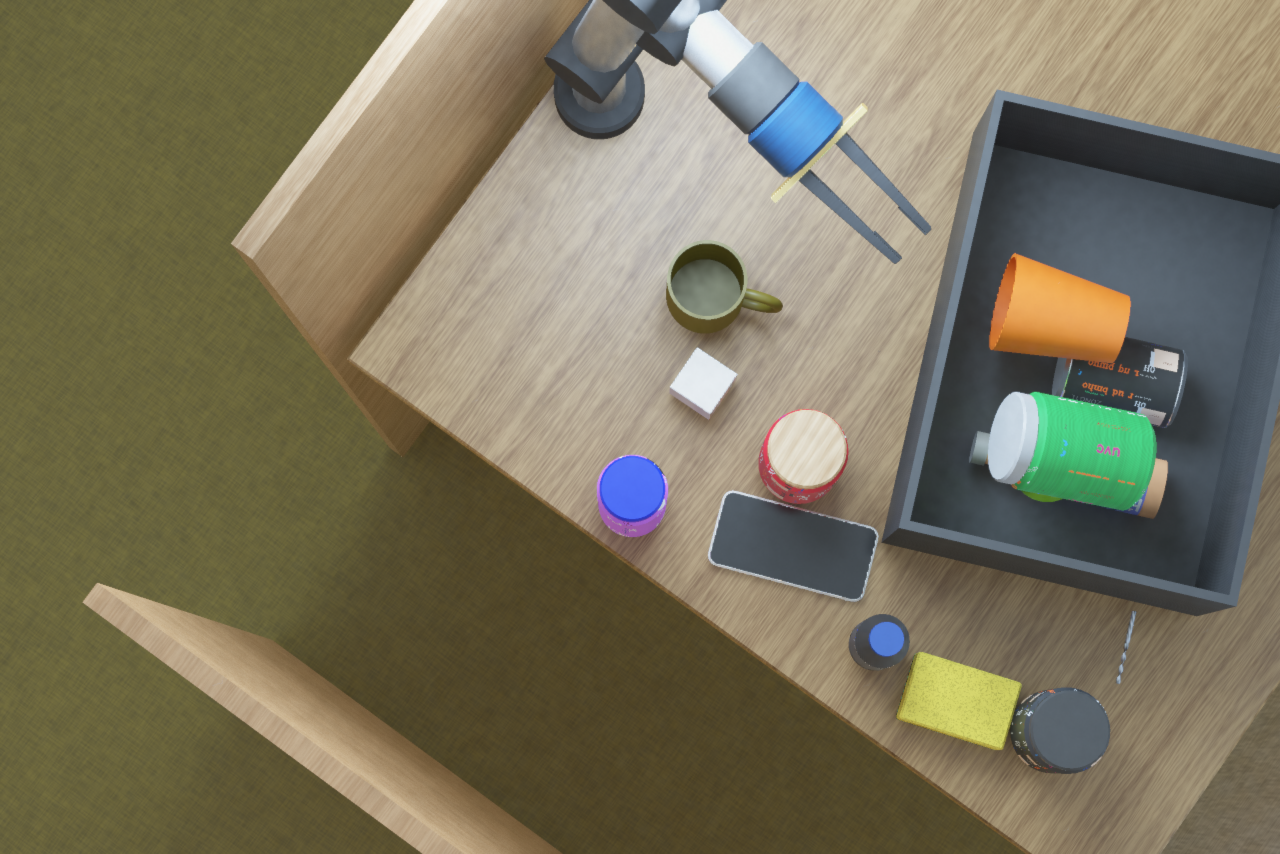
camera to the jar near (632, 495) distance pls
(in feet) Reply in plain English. About 8.0 ft from the camera.
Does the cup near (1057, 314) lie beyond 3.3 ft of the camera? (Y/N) Y
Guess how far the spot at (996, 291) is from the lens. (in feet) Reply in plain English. Estimated at 8.5 ft.
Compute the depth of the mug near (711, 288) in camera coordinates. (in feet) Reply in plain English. Approximately 8.5 ft.
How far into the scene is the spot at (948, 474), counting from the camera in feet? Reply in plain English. Somewhere near 8.5 ft.
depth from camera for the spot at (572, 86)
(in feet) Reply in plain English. 8.1 ft from the camera.
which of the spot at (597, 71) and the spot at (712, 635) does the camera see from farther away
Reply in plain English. The spot at (712, 635) lies farther out.
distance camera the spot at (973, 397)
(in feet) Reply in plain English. 8.5 ft from the camera.
